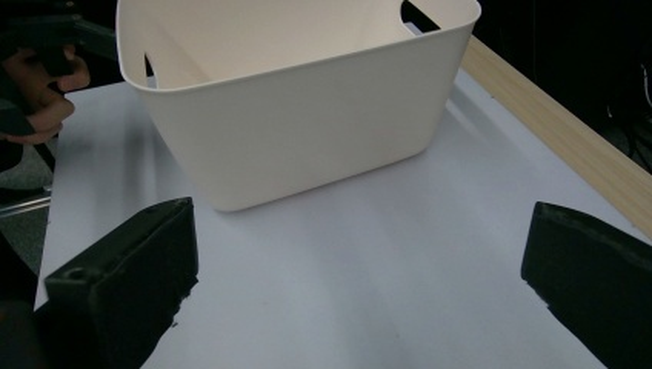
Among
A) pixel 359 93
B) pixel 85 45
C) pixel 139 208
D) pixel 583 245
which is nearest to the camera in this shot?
pixel 583 245

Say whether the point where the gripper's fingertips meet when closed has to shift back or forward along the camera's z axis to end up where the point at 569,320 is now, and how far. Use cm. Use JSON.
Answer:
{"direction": "back", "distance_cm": 3.9}

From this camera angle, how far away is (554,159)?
0.345 meters

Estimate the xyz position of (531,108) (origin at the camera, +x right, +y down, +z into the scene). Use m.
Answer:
(0.246, -0.091, 0.397)

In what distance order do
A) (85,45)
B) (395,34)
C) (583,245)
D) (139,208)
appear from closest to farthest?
(583,245) → (85,45) → (139,208) → (395,34)

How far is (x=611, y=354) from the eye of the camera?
6.6 cm

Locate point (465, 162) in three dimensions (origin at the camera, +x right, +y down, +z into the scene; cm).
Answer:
(14.5, -2.3, 34.5)

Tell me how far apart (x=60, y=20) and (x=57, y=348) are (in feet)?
1.020

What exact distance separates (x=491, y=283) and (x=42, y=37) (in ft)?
1.337

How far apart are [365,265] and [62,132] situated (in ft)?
1.279

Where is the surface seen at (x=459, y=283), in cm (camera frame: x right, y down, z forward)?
(10.8, 8.0, 26.9)

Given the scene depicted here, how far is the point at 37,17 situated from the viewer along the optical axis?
264mm

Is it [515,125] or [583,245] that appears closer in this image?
[583,245]

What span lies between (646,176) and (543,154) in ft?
0.323

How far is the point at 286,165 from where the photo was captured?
283mm

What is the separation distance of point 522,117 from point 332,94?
269 mm

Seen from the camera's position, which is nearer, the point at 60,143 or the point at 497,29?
the point at 60,143

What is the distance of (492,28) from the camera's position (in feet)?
3.821

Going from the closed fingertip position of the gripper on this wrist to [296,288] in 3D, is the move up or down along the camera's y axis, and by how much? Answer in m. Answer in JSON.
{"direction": "down", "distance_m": 0.078}

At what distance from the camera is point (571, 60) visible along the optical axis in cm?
105.3

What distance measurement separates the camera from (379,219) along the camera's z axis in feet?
1.012

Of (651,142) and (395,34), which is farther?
(651,142)

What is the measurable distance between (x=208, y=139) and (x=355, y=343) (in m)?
0.181

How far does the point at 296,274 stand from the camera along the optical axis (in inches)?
10.93

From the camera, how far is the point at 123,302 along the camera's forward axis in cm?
5.9

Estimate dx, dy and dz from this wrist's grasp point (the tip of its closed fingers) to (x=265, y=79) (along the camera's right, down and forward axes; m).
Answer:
(-0.046, -0.072, 0.096)

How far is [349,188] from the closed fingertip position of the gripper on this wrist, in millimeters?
219
